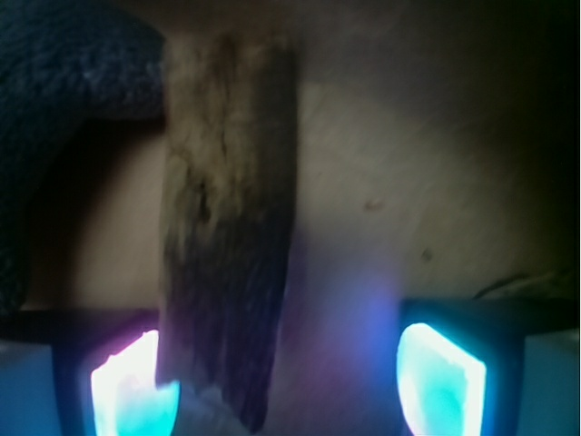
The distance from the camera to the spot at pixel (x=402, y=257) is 6.8 cm.
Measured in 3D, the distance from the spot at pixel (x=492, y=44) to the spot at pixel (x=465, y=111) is 1.9 cm.
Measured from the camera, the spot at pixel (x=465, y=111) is 6.6 cm away.
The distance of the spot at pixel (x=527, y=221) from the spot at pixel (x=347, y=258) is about 4.4 cm.
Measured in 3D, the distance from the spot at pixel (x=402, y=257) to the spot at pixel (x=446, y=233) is 1.1 cm.
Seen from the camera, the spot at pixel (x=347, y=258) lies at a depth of 6.8 cm.
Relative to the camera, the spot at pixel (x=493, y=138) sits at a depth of 6.6 cm.
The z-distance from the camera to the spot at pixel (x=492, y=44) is 6.6 cm.
